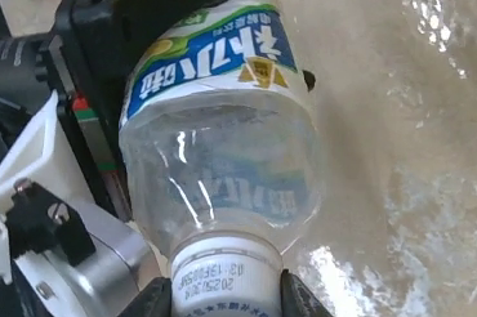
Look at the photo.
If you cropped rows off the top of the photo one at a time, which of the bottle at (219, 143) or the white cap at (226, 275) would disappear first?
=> the bottle
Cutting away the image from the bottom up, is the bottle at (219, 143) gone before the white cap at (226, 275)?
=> no
